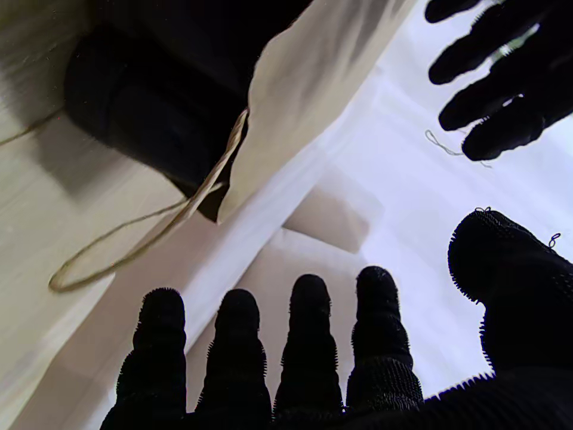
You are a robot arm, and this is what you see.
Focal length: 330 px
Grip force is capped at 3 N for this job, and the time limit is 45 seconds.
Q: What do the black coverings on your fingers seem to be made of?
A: Knitted or woven fabric
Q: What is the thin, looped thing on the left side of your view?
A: It is a tan cord or string that looks like a handle.
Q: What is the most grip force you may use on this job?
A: 3 N
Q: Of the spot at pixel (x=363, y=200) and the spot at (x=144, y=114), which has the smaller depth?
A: The spot at (x=144, y=114).
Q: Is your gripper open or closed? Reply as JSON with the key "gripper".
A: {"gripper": "open"}
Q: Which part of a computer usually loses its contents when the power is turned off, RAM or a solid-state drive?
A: RAM
